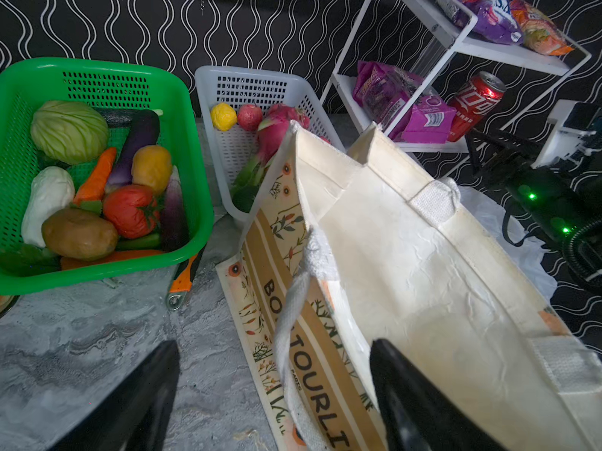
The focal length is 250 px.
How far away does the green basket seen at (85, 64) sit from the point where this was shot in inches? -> 15.1
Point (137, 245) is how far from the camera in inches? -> 13.9
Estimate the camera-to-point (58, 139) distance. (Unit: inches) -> 13.0
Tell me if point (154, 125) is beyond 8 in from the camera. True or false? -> True
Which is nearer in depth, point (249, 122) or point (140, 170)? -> point (140, 170)
